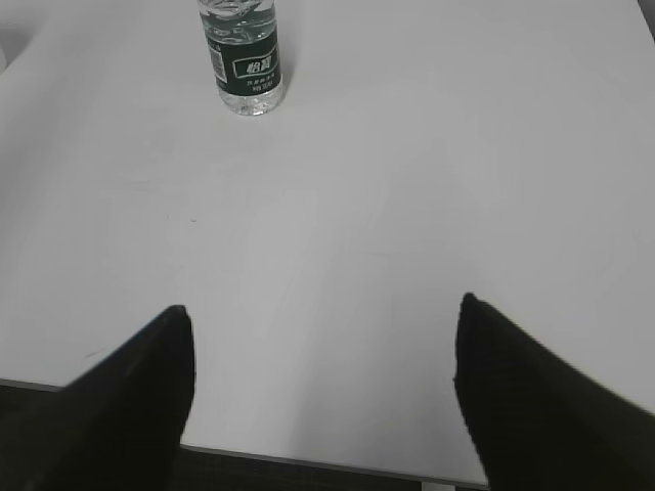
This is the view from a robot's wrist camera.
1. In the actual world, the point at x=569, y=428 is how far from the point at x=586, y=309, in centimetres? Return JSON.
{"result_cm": 33.2}
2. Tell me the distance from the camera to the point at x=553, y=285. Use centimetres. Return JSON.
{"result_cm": 37.5}
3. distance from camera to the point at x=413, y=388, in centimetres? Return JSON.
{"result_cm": 33.2}
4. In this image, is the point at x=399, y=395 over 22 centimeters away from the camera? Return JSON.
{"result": true}
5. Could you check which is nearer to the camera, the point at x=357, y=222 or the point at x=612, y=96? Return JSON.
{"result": "point at x=357, y=222"}
